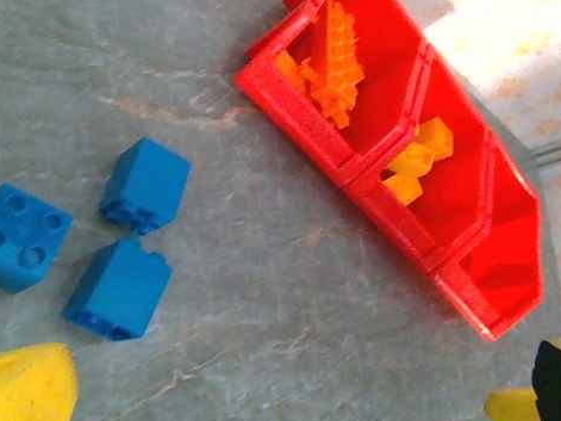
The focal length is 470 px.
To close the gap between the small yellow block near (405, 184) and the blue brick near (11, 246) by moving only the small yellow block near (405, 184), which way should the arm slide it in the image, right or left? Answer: left
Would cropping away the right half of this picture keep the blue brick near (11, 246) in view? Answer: yes
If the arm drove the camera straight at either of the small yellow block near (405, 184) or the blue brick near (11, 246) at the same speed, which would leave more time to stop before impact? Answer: the small yellow block
